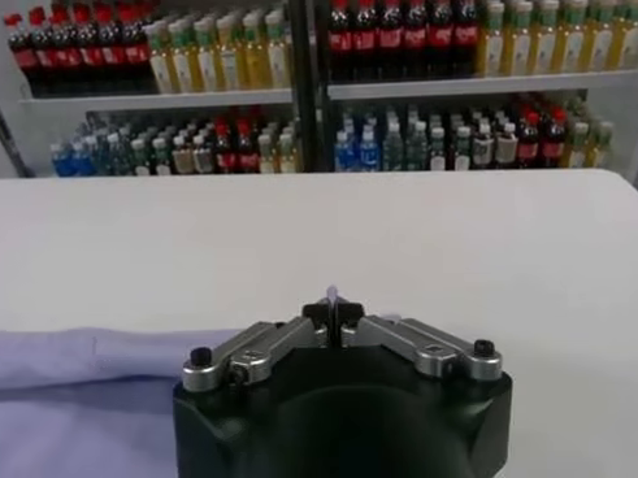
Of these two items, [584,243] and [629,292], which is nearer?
[629,292]

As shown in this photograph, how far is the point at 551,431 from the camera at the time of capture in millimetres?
245

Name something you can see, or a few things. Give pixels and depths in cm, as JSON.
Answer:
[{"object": "shirt", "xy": [42, 378], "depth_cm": 31.6}]

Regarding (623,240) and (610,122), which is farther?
(610,122)

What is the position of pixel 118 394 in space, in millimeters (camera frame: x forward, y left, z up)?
(302, 137, -107)

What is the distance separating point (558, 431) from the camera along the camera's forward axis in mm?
244

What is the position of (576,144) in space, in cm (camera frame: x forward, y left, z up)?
(126.9, -78.7, 28.8)

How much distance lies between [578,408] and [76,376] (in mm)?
340

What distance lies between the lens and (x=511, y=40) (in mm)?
1171

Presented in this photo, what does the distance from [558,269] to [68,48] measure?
1488 millimetres

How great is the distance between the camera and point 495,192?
495 mm

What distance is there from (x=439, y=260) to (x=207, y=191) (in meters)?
0.31

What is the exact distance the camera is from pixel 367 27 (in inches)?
47.77

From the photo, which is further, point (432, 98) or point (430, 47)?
point (432, 98)

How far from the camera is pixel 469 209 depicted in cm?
46.9

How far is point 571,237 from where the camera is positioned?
409 millimetres

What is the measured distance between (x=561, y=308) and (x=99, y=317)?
381mm

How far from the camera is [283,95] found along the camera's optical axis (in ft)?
4.25
